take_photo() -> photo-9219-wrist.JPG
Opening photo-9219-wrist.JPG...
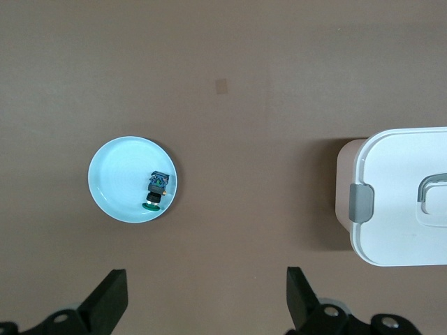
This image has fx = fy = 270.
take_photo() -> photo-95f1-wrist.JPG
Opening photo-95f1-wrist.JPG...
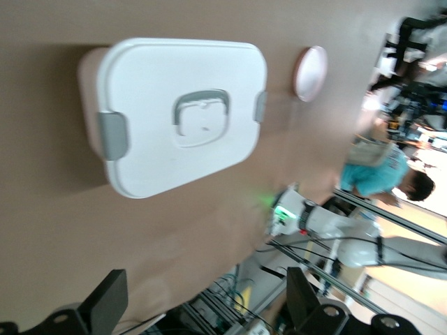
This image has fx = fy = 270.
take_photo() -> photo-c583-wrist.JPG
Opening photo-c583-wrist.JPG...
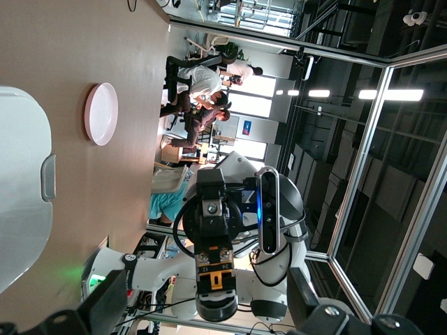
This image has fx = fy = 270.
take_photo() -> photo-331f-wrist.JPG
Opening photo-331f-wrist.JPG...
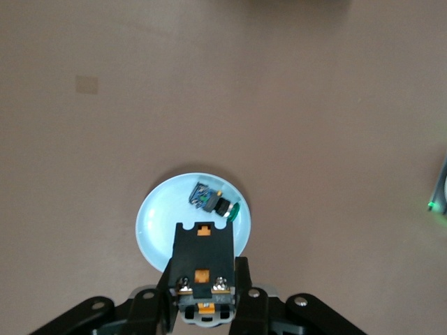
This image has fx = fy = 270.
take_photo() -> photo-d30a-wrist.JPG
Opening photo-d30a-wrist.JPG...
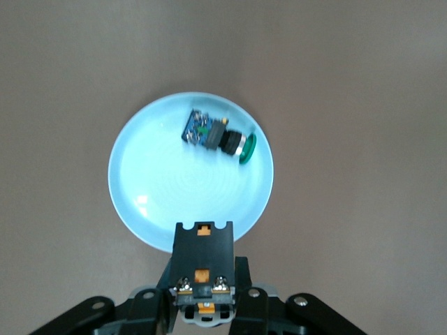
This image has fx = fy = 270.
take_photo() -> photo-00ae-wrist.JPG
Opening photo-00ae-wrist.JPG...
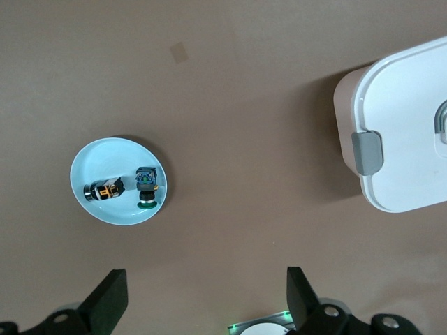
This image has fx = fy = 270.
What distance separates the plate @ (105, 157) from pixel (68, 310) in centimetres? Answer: 45.4 cm
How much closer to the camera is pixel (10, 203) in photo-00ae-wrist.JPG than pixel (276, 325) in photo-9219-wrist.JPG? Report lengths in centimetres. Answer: 9.0 cm
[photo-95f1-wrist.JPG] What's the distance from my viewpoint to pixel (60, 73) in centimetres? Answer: 41.8 cm
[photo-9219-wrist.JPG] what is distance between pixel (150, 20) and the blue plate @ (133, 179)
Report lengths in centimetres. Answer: 32.5 cm
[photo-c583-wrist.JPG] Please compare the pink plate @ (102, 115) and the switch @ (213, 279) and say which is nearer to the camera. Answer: the switch
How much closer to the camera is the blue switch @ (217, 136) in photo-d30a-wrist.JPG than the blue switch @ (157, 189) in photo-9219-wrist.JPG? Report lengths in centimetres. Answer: 26.9 cm
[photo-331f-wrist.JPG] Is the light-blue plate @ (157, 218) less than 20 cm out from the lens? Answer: nope
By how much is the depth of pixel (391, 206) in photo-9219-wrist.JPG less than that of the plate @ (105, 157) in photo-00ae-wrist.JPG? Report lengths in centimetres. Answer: 8.2 cm
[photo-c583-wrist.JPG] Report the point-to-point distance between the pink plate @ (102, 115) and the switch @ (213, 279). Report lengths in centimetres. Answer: 70.7 cm
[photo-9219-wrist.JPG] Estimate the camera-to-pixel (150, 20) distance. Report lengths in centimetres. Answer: 53.4 cm
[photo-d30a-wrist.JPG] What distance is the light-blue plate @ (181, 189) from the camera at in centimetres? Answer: 31.8 cm
